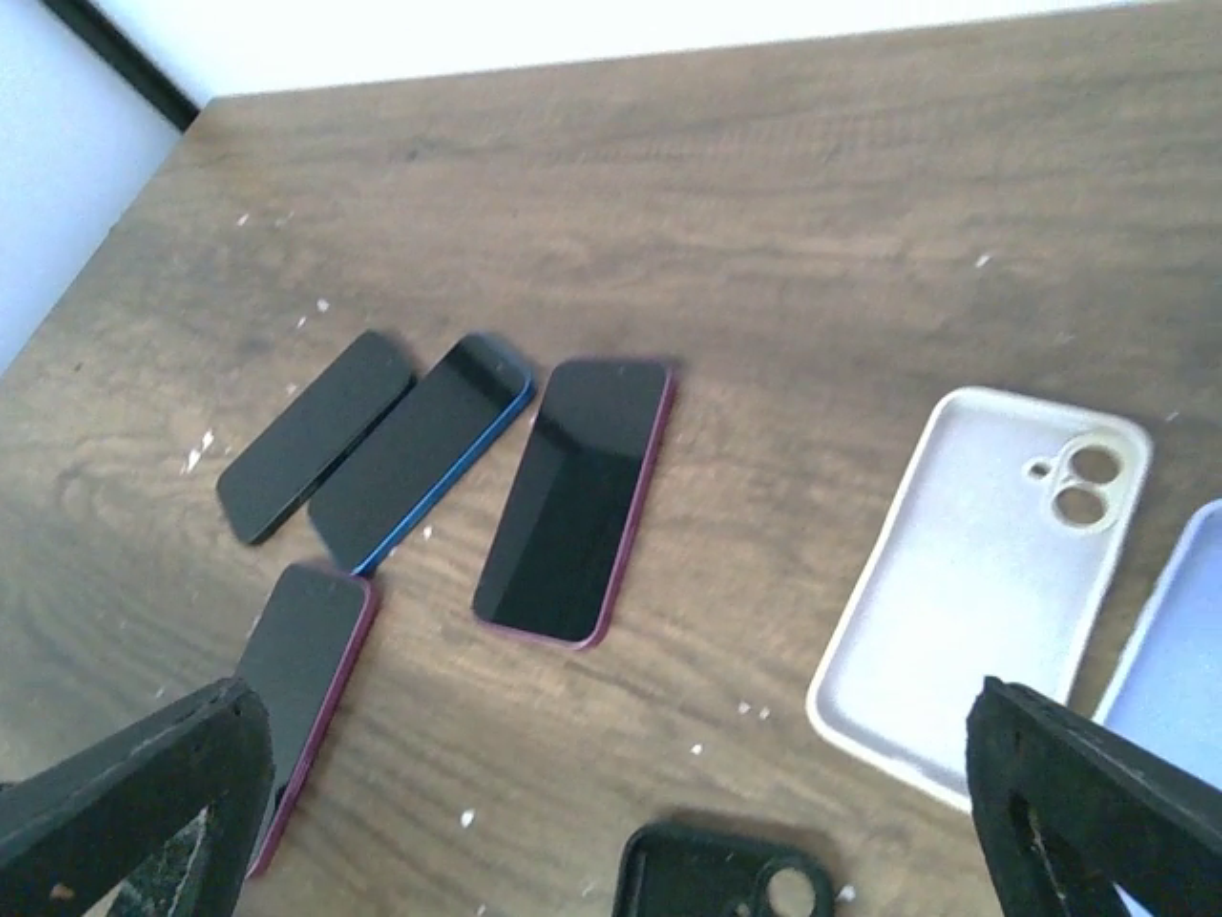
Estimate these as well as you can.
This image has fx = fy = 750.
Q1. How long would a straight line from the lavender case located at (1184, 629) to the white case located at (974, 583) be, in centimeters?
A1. 6.3 cm

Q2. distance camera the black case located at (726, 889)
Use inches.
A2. 10.3 in

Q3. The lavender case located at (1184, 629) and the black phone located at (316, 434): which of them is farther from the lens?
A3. the black phone

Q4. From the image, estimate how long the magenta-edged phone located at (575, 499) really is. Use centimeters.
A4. 14.5 cm

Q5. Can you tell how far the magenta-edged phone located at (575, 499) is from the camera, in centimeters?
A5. 35.9 cm

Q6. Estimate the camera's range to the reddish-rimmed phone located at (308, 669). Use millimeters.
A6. 382 mm

